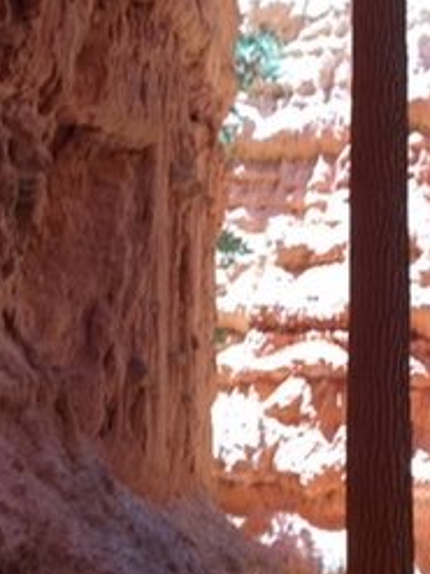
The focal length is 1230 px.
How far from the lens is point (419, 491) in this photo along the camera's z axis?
52.0 feet

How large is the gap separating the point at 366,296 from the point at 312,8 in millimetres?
16308

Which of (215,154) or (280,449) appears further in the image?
(280,449)

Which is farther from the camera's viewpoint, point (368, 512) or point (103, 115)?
point (103, 115)

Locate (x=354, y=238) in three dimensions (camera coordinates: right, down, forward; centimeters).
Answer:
(65, -23, 574)

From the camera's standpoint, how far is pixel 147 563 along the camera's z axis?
4.77 m

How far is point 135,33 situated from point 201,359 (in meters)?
2.57

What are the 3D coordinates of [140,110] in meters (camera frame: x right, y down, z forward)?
(-0.41, -0.99, 7.05)

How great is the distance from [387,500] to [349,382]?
2.00ft

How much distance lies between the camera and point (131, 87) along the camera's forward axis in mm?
6978

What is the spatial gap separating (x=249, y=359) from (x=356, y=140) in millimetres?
11764

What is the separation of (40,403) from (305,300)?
13249mm

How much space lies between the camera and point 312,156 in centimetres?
1925

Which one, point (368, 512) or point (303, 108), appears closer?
point (368, 512)

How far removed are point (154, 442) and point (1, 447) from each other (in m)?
3.64

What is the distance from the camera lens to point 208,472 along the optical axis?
8781mm

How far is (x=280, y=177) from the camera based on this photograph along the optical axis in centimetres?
1936

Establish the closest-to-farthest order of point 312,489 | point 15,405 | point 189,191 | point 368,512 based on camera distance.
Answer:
point 15,405 < point 368,512 < point 189,191 < point 312,489

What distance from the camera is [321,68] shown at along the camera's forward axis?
790 inches

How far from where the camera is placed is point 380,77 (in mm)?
5882

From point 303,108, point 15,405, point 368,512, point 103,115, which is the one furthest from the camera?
point 303,108

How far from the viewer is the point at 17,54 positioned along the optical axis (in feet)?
15.9

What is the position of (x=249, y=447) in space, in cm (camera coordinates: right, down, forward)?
(47, 218, 1664)
